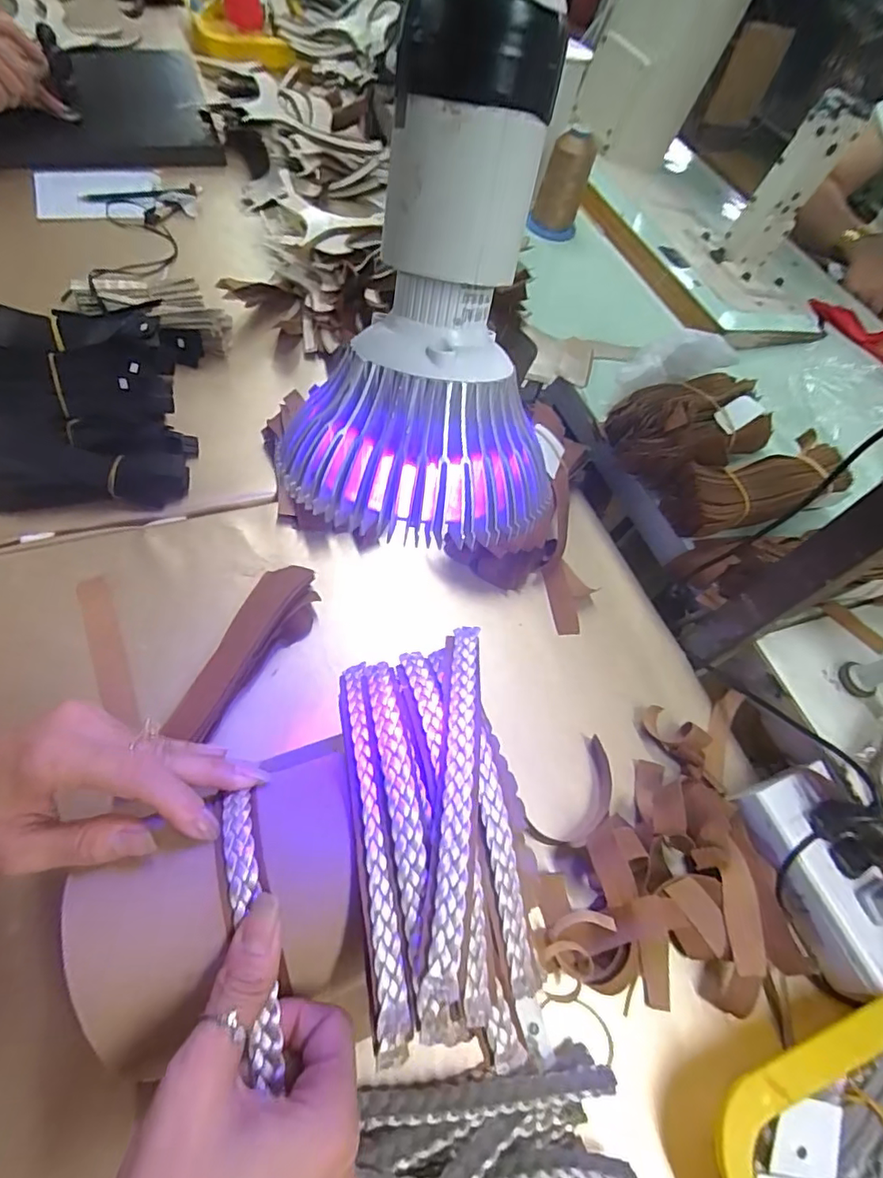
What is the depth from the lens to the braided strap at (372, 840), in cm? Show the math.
Edge pixels: (357, 666), (395, 1060)
Physical size across the view: about 18.5 cm
Size in pixels = sqrt((395 - 357)^2 + (1060 - 666)^2) = 396 px
Focal length: about 550 px
Depth = focal length * physical size / size in pixels = 550 * 18.5 / 396 = 25.7 cm
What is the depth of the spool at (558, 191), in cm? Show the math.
Edge pixels: (580, 129), (546, 239)
Physical size across the view: about 14.5 cm
Size in pixels = sqrt((580 - 546)^2 + (239 - 129)^2) = 115 px
Depth = focal length * physical size / size in pixels = 550 * 14.5 / 115 = 69.3 cm
